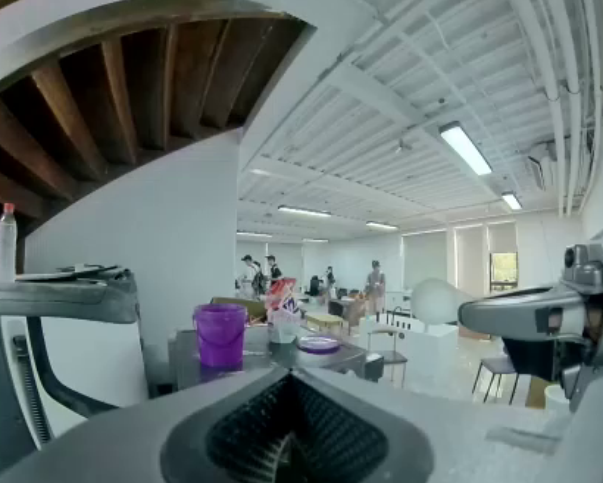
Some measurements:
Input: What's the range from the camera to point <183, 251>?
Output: 167 centimetres
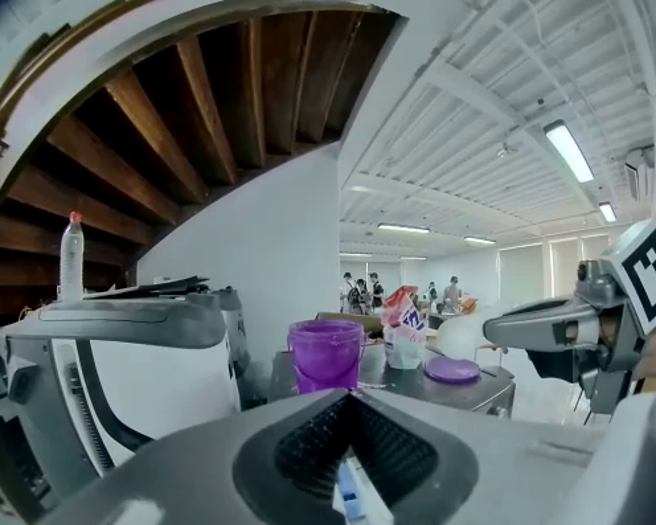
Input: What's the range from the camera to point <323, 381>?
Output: 34 centimetres
